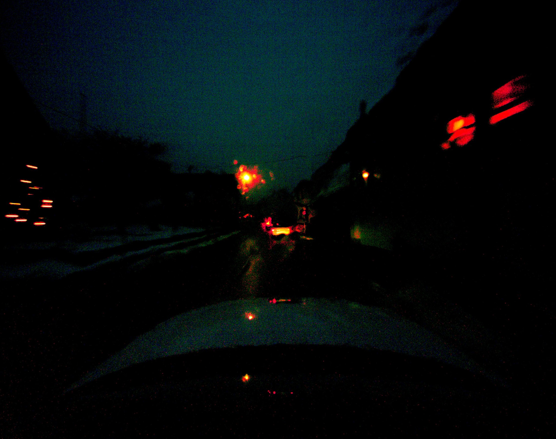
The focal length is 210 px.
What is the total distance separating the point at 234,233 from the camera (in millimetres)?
22941

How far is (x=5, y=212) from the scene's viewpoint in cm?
1126

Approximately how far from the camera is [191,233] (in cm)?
1563

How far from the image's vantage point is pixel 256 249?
1078 cm

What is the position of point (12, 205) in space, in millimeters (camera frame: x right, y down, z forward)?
(-12642, -581, 9779)

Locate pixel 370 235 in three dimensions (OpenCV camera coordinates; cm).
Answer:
(526, 100, 1231)

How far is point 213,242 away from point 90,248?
24.2 feet

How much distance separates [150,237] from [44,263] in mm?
5660

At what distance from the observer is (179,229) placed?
69.5 ft

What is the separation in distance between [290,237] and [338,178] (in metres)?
8.20

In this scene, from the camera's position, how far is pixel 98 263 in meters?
7.12

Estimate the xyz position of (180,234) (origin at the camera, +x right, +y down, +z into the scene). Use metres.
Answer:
(-7.11, 1.10, 14.53)

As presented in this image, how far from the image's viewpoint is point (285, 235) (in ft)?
56.7

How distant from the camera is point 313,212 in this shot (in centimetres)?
2395

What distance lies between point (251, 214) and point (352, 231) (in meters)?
61.9

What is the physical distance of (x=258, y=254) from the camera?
9.02 meters

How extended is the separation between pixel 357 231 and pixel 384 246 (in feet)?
9.98
